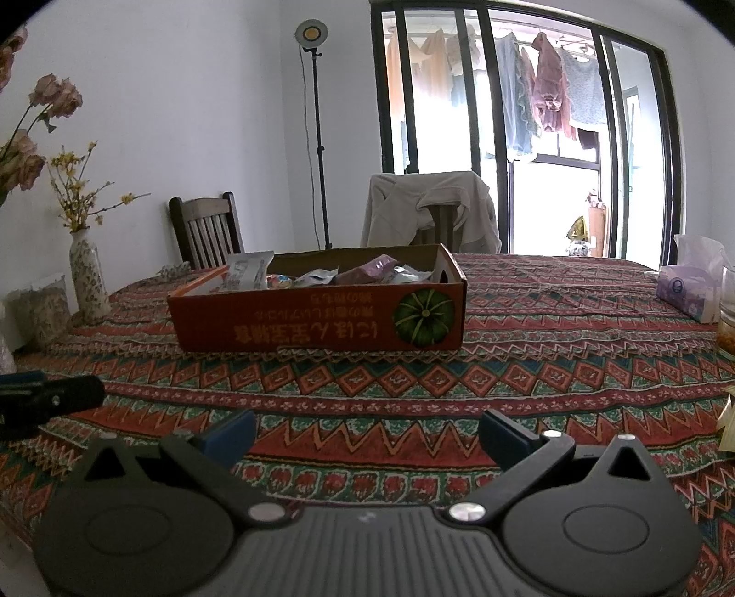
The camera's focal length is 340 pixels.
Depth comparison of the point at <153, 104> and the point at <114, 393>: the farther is the point at <153, 104>.
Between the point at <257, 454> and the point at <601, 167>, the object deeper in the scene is the point at <601, 167>.
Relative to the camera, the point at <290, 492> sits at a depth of 18.2cm.
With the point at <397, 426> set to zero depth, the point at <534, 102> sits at 189.5cm.
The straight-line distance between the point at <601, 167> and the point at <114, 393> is 444.3cm.
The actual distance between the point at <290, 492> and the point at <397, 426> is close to 8.9cm.
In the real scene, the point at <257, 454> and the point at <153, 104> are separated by 113.2cm, point to point.
